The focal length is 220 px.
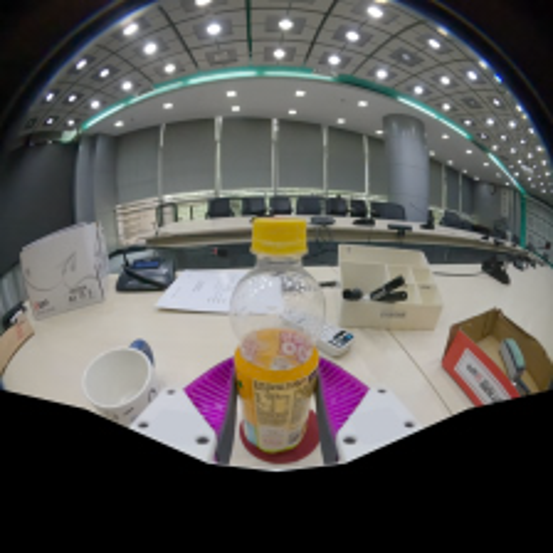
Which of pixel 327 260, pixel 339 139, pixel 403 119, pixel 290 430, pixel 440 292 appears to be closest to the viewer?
pixel 290 430

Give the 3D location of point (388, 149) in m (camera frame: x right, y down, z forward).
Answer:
(2.365, -2.671, 3.509)

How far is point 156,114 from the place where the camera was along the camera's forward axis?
291.0cm

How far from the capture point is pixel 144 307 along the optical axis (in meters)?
0.445

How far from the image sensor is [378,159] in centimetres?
531.8

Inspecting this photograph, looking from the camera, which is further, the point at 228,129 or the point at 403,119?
the point at 228,129

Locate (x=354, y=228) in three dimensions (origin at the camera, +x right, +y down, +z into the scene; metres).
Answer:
(0.641, -0.393, 1.682)

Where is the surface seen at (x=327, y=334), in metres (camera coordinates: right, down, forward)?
(0.079, 0.092, 0.324)

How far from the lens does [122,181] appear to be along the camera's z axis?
3.826 meters

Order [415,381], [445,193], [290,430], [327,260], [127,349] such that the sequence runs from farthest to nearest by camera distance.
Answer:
[445,193] > [327,260] > [415,381] > [127,349] > [290,430]

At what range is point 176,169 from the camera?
4.192m

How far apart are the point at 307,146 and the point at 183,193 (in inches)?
128.84

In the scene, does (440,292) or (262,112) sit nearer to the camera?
(440,292)

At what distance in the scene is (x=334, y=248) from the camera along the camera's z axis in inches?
68.54

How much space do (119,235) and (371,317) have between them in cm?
574.2

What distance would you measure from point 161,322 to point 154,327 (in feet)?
0.070

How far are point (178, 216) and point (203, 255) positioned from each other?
348.4 centimetres

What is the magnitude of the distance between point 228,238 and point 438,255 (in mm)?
2468

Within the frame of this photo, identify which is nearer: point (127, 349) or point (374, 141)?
point (127, 349)

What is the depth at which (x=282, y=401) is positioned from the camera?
5.00 inches

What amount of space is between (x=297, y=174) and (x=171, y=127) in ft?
11.230

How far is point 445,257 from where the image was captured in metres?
2.208

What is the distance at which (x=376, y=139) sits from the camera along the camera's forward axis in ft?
16.582
